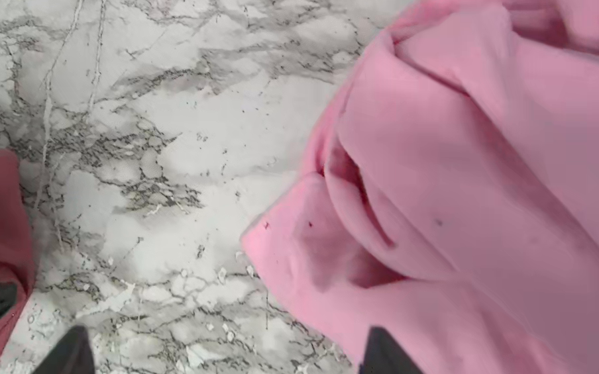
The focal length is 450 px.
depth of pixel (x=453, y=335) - 7.7 inches
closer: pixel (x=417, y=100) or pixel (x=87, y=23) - pixel (x=417, y=100)
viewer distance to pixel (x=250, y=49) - 13.0 inches
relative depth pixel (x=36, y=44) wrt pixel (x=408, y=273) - 8.0 inches
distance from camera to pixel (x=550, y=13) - 8.8 inches
